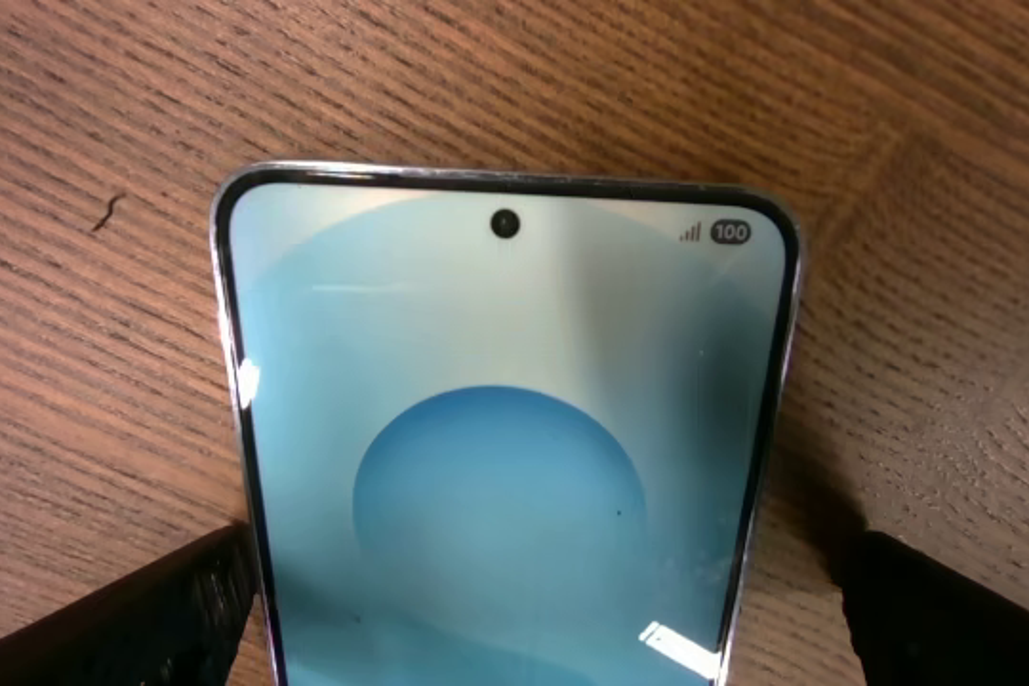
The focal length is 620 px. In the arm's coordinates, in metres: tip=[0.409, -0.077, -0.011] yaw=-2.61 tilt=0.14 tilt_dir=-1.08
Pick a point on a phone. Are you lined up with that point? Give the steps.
Phone: at (507, 332)
Spot straight below the gripper: (551, 563)
Gap right in the image ≈ -0.006 m
Gap up in the image ≈ 0.037 m
Image right, in the arm's axes = (cos(yaw), sin(yaw)) = (cos(-2.61), sin(-2.61)) = (-0.862, -0.507)
Image up, in the arm's axes = (-sin(yaw), cos(yaw)) = (0.507, -0.862)
Move = gap right * image right + gap up * image up = -0.006 * (-0.862, -0.507) + 0.037 * (0.507, -0.862) = (0.024, -0.029) m
Goal = tip + move = (0.409, -0.077) + (0.024, -0.029) = (0.433, -0.106) m
Length of the move = sqrt(0.024^2 + (-0.029)^2) = 0.038 m
Lined up (within 0.02 m)? 0.038 >= 0.02, so no
